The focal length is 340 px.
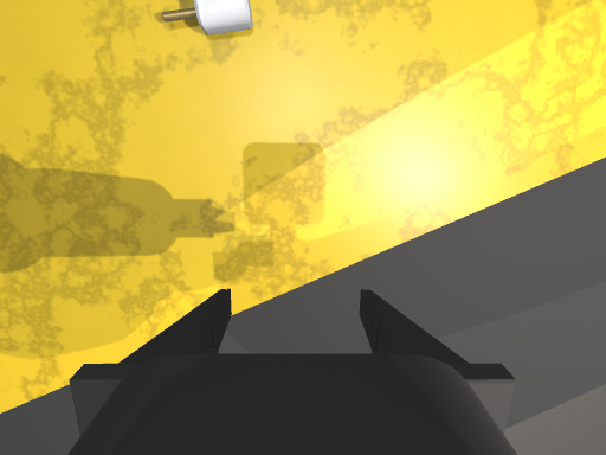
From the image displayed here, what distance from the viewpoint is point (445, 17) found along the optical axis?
18.7 cm

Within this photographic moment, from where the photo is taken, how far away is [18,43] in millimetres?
182

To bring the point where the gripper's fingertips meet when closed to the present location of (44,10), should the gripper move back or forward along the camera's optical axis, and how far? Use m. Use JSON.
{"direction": "forward", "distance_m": 0.062}

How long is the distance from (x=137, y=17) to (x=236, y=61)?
5.6 centimetres

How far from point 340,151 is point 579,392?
0.258 metres

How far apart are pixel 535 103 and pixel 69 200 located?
0.285 meters

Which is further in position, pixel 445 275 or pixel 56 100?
pixel 445 275

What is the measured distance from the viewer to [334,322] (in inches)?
9.15

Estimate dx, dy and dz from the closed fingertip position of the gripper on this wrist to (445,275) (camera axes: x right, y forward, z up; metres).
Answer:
(0.098, 0.109, -0.006)

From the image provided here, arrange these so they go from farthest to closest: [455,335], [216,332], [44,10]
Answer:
[455,335], [44,10], [216,332]

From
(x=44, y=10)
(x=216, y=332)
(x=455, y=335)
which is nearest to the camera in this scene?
(x=216, y=332)

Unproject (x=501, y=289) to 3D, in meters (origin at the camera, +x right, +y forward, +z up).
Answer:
(0.136, 0.231, -0.043)

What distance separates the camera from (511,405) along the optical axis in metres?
0.255

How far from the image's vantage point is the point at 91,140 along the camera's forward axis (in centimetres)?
19.6

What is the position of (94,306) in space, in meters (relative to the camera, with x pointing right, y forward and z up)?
(-0.137, 0.221, -0.052)

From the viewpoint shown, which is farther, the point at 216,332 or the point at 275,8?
the point at 275,8

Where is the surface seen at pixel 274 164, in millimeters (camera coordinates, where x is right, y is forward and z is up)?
(-17, 203, 38)

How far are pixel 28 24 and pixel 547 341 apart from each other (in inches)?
14.94

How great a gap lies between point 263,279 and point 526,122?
0.188 meters

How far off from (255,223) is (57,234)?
122 millimetres

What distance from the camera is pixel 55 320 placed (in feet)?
0.731

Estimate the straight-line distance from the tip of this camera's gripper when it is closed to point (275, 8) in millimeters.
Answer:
159

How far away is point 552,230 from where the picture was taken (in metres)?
0.222

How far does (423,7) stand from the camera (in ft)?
0.608

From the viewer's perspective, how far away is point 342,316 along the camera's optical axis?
0.232 metres

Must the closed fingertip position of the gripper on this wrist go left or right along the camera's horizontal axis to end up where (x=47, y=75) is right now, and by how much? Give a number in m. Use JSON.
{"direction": "left", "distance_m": 0.139}
